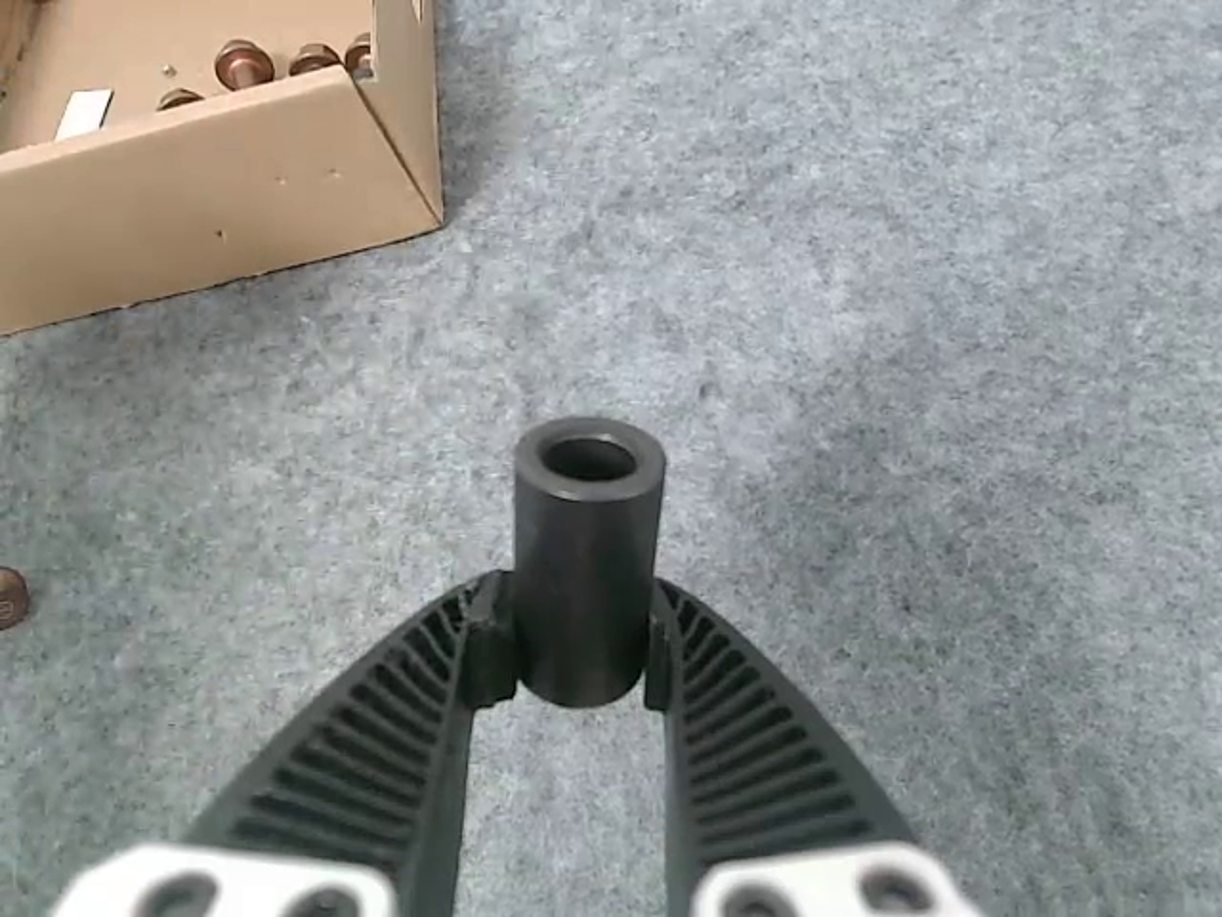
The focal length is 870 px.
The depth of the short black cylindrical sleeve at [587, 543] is 11 centimeters.
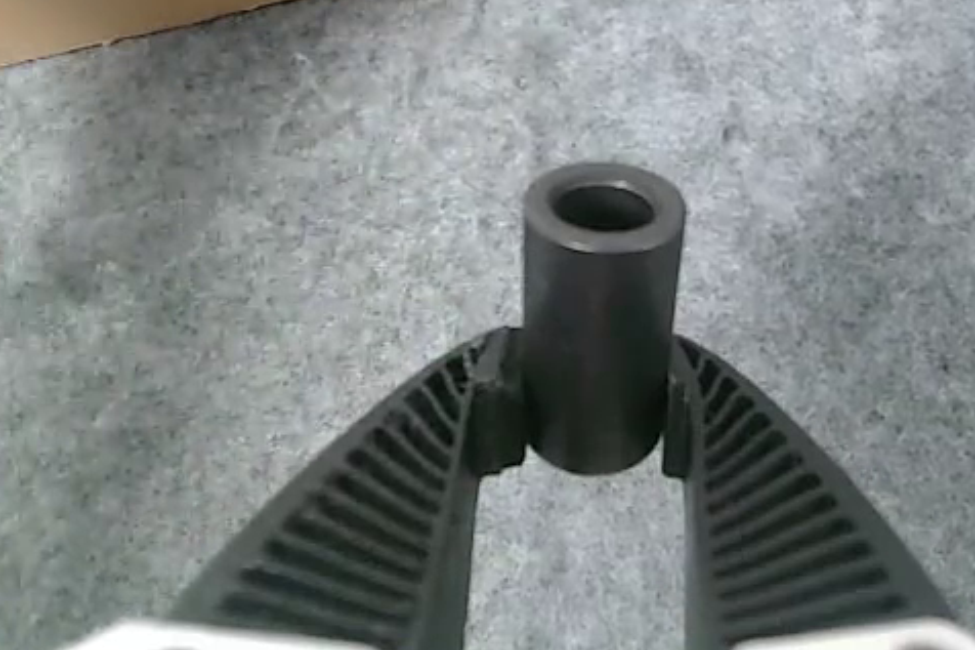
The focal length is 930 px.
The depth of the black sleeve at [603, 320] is 11 centimeters.
